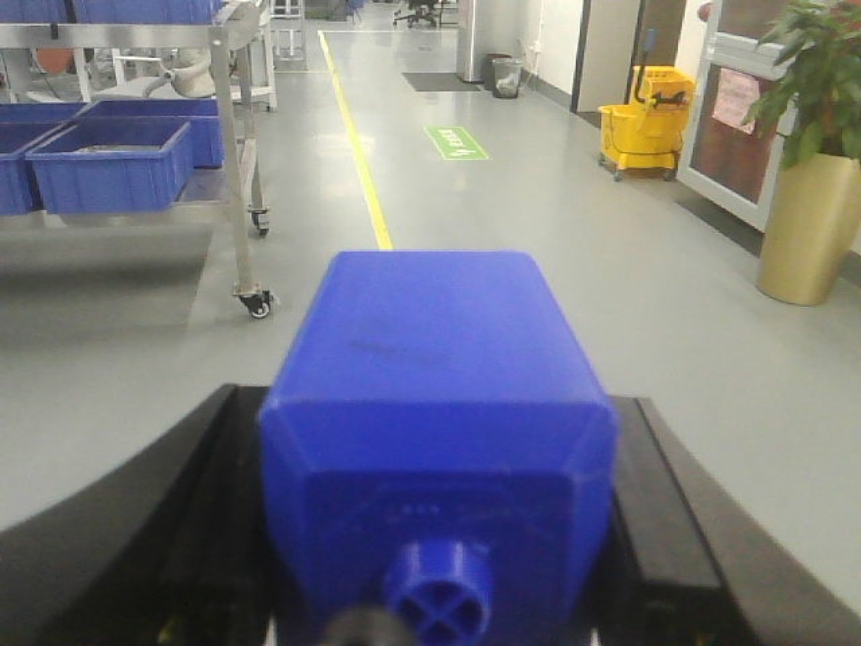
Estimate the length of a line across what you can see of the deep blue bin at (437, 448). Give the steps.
Real size ≈ 4.1 cm
Endpoints: (263, 448), (614, 448)
Size in the image = 614 − 263 = 351 px
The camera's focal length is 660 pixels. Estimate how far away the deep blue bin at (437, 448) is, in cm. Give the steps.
Depth = focal length × real size / size in the image = 660 × 4.1 / 351 = 7.7 cm
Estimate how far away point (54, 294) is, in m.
2.250
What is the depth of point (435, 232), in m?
2.735
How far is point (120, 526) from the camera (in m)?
0.072
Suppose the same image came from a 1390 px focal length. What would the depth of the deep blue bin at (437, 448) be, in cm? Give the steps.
Depth = focal length × real size / size in the image = 1390 × 4.1 / 351 = 16.2 cm
